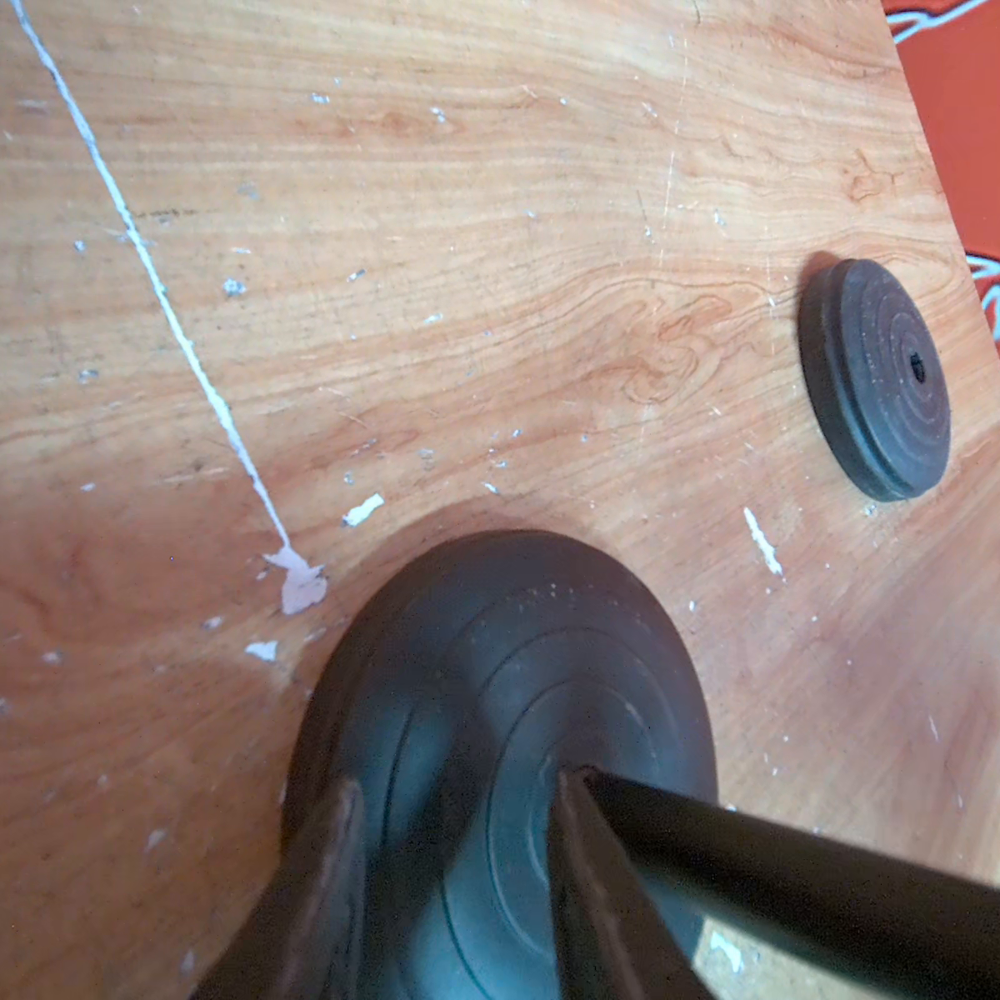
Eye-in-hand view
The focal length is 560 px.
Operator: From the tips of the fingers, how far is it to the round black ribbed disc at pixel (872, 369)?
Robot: About 25.0 cm
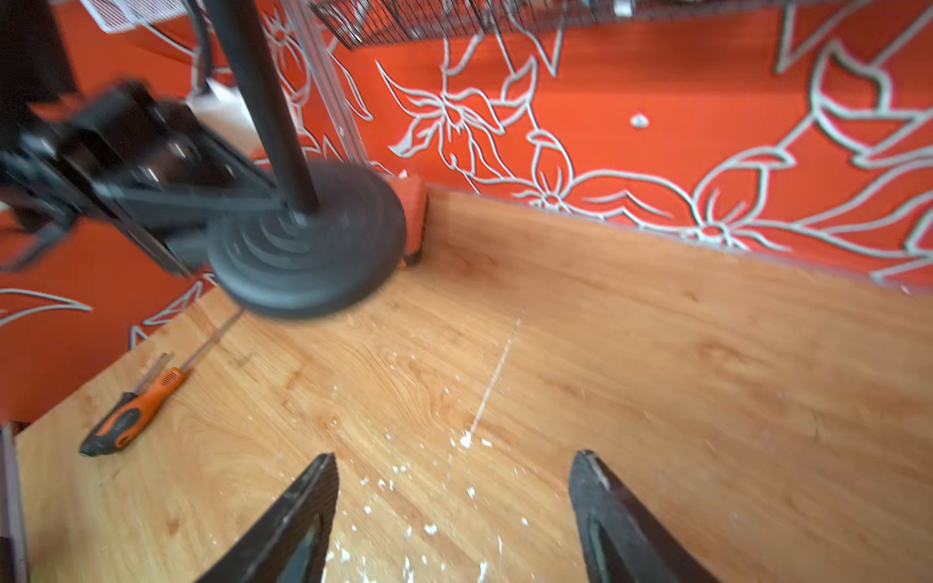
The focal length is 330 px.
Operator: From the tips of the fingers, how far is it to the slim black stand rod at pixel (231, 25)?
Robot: About 16.7 cm
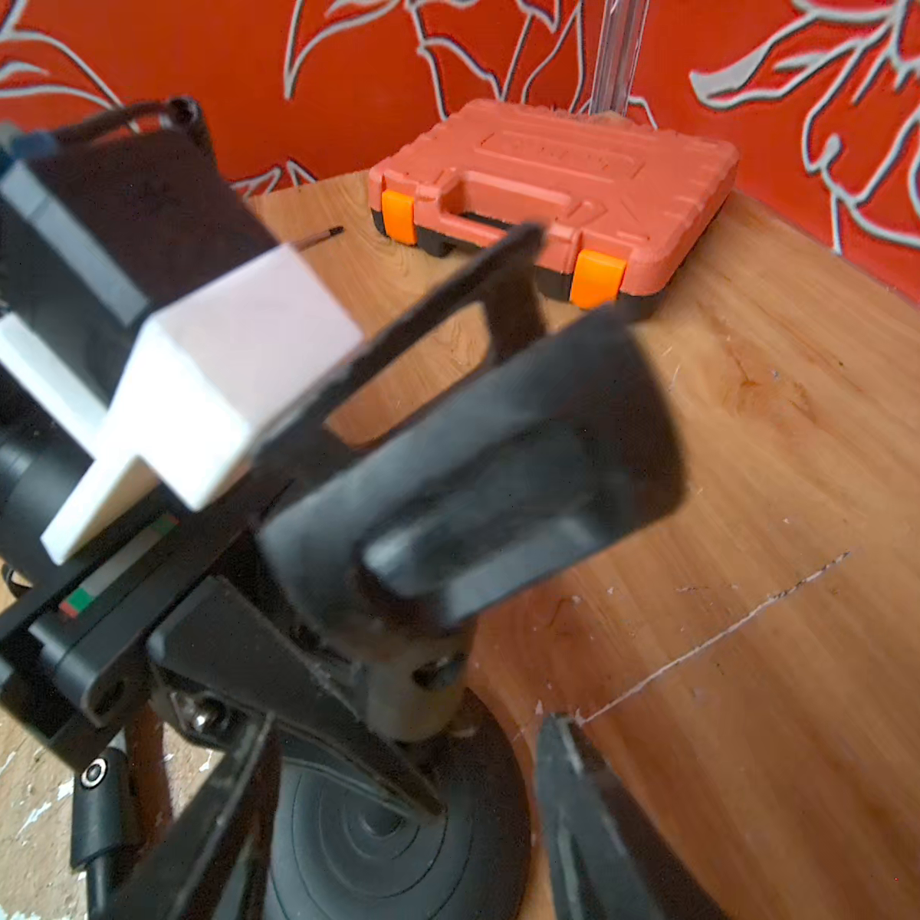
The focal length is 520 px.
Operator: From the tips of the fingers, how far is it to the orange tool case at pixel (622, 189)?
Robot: About 42.6 cm
